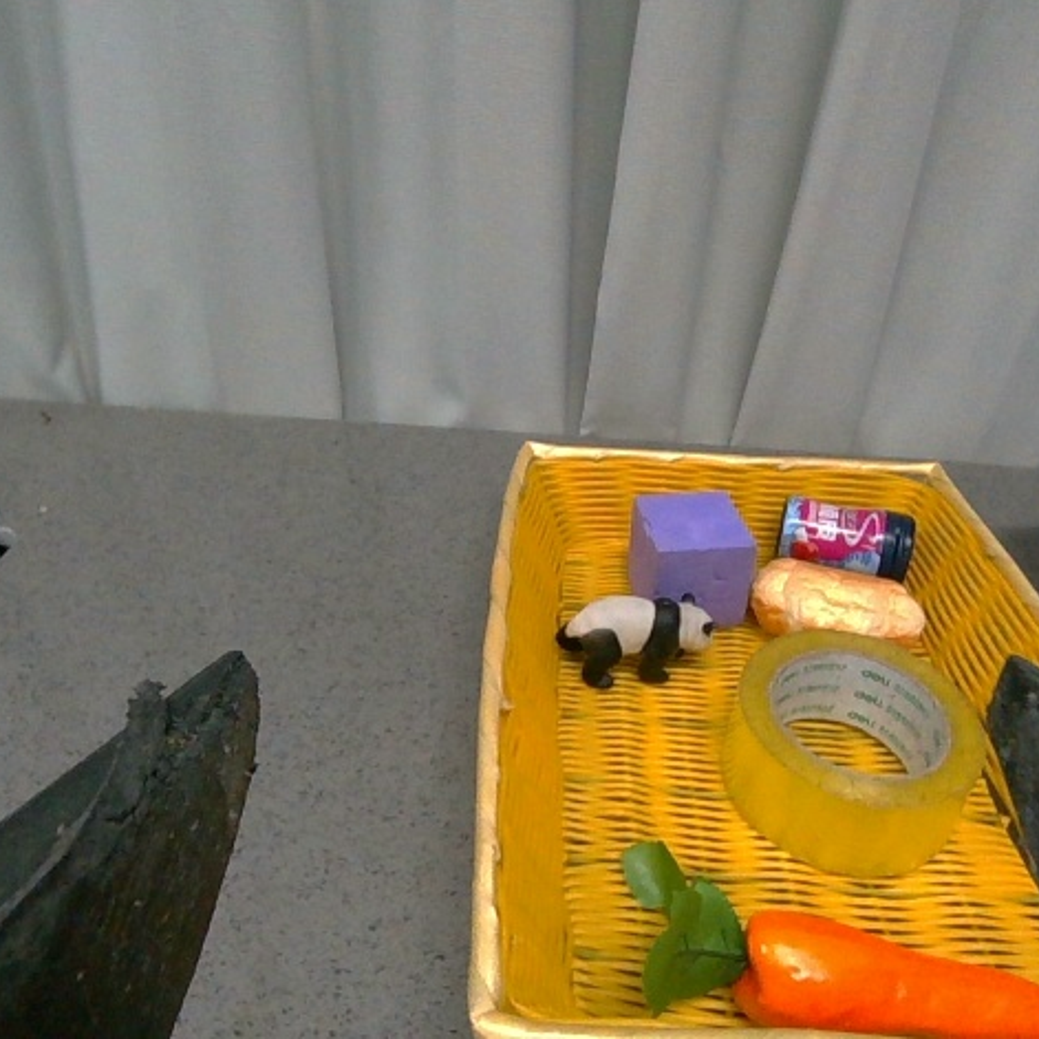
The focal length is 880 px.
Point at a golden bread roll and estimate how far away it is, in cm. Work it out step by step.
Location: (797, 596)
Endpoints: (753, 594), (920, 608)
Span in the image = √((920 − 753)² + (608 − 594)²) = 168 px
Physical span ≈ 9.2 cm
Distance = focal length × physical span / span in the image = 880 × 9.2 / 168 = 48.2 cm
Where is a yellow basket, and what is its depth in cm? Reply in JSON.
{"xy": [587, 773], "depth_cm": 43.2}
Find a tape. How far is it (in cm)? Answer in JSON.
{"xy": [848, 819], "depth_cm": 37.1}
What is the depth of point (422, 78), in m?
0.597
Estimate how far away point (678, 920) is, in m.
0.318
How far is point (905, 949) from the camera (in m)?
0.362
